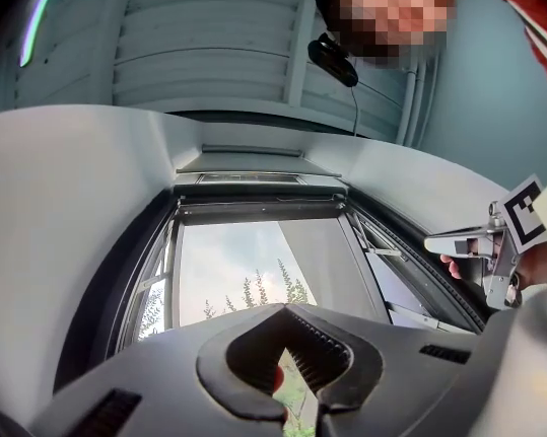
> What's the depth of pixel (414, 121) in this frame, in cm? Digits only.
109.3
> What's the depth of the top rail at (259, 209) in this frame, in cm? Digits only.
55.5
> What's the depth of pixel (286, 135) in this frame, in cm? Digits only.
110.4
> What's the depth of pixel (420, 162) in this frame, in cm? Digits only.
33.8
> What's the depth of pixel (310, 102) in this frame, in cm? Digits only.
123.6
